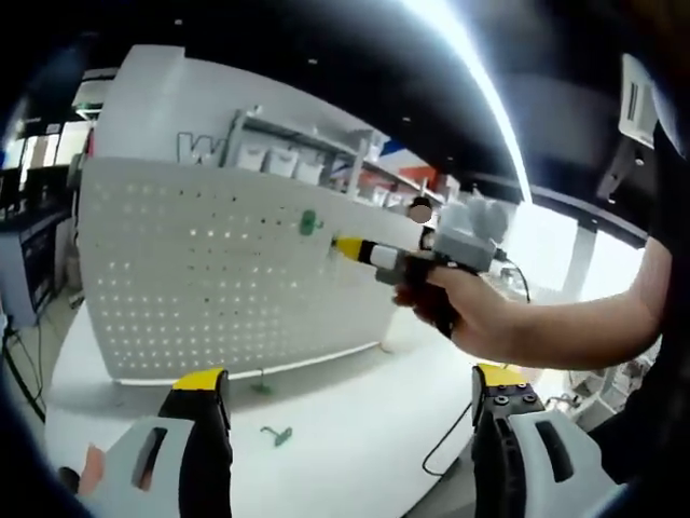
* **the point at (x=325, y=178) distance from lens (cm):** 304.0
* **depth of the white pegboard @ (x=216, y=271) (cm):** 29.7
* **closer to camera (the white table @ (x=357, y=410) vs the point at (x=216, y=336)):** point at (x=216, y=336)
